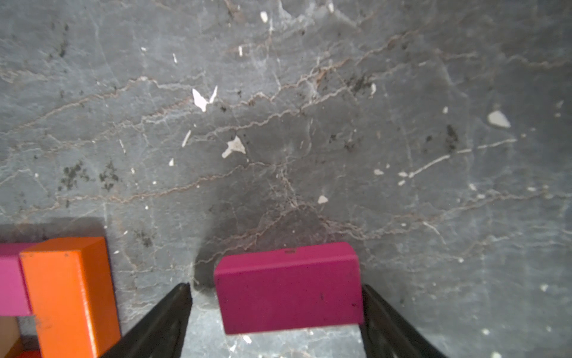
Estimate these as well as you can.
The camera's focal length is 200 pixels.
How far from the camera would you say the magenta brick seen at (287, 297) is (millimetres)? -> About 80 millimetres.
does the camera sit more than 40 millimetres from the point at (426, 86) -> Yes.
distance camera the point at (254, 284)
(in millimetres) -> About 80 millimetres.
